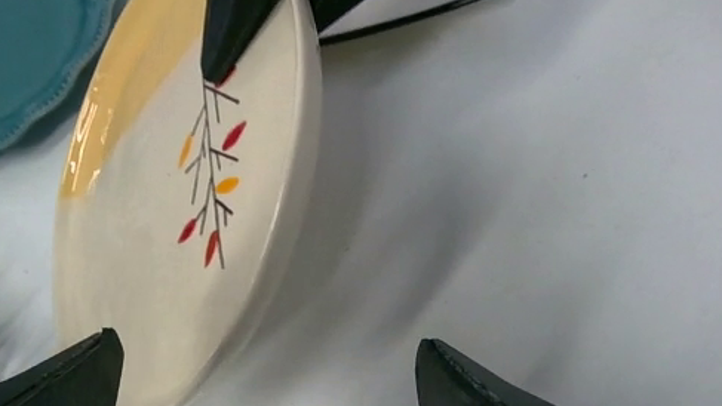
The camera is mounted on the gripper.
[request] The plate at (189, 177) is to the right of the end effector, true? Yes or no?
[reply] no
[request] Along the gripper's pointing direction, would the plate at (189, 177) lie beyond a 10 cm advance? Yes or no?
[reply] no
